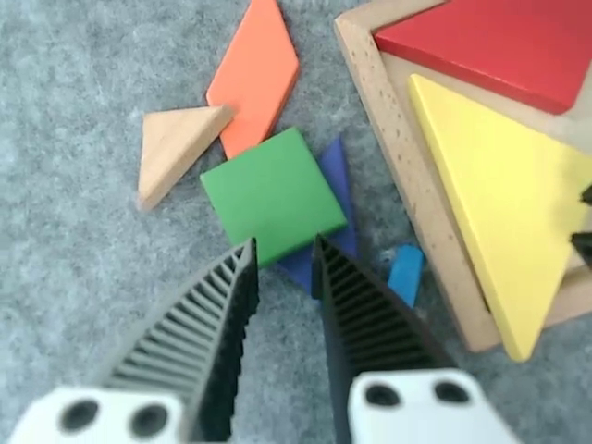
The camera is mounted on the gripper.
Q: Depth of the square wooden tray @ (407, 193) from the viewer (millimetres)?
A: 147 mm.
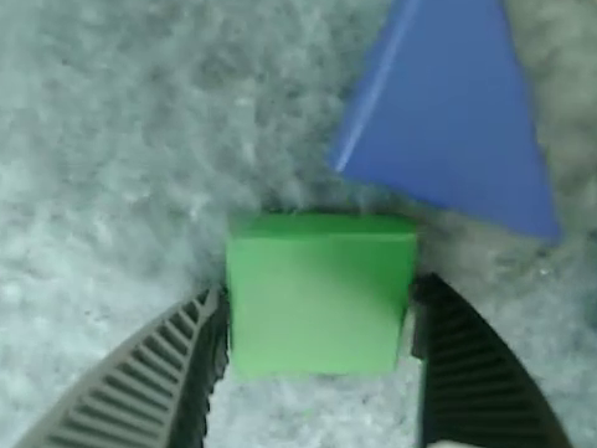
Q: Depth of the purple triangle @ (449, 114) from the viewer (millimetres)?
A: 95 mm.
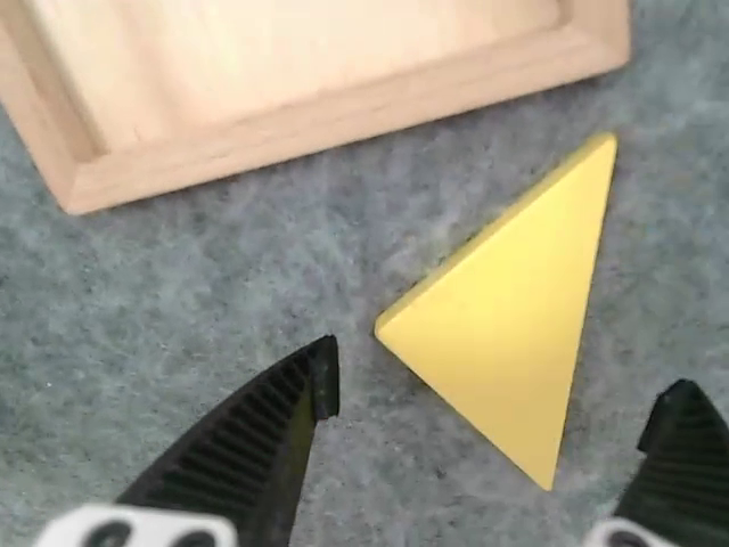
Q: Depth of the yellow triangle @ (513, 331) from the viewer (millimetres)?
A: 115 mm.
